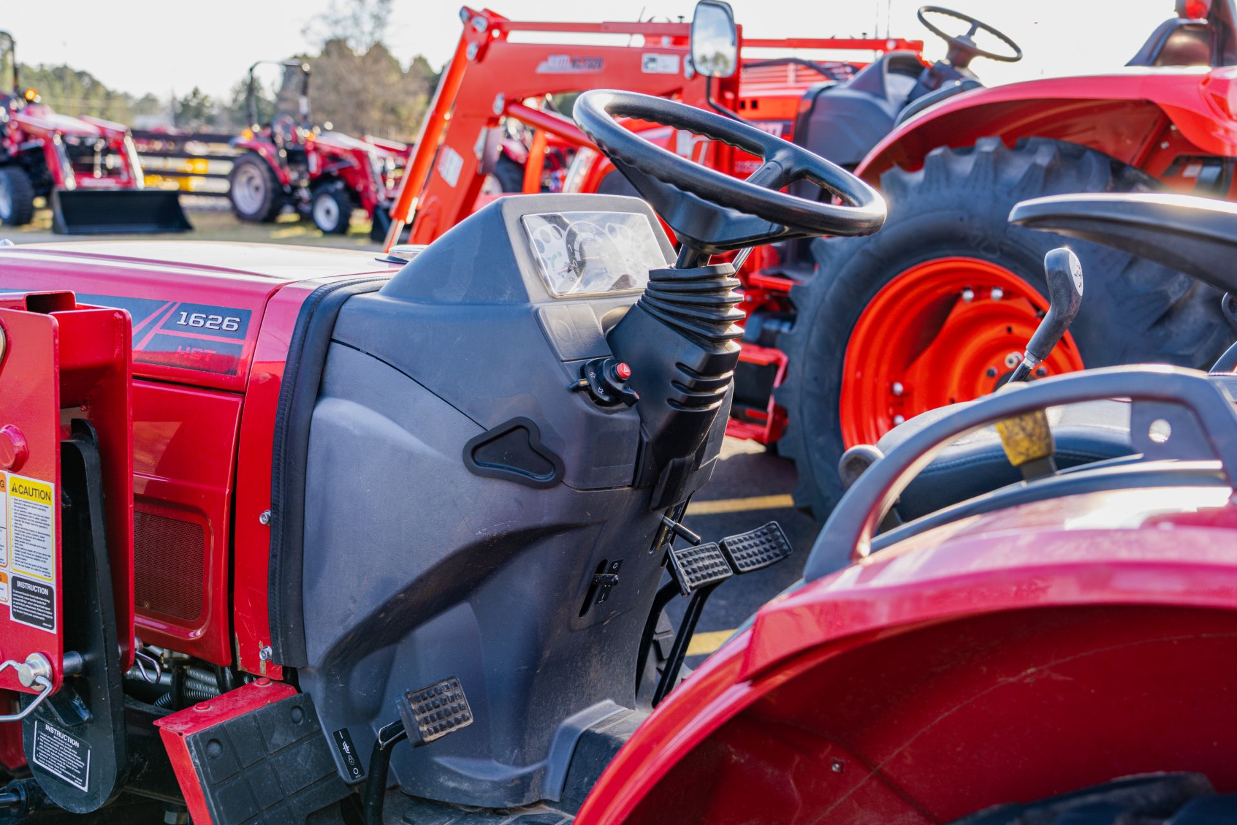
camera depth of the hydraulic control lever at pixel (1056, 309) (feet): 8.3
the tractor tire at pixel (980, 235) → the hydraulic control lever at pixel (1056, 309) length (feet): 4.9
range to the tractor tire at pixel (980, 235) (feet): 13.1
